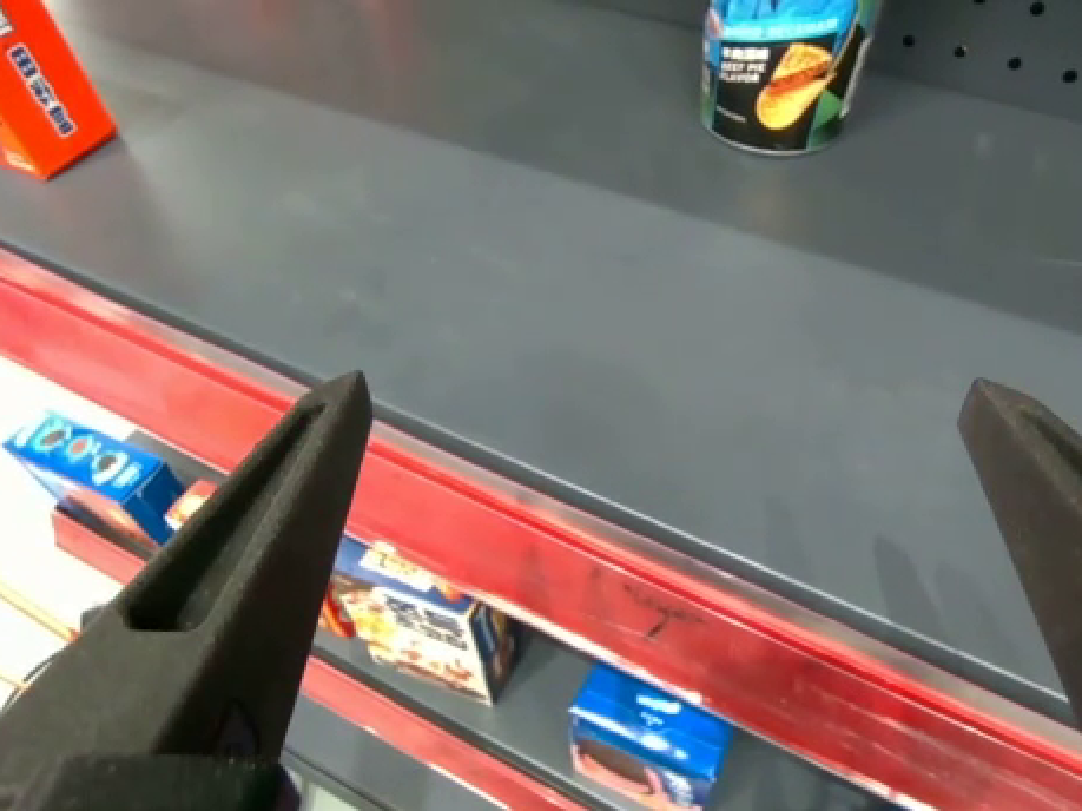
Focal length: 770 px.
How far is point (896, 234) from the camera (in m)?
0.336
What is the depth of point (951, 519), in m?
0.233
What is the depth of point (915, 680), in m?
0.201
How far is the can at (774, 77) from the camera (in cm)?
34.2
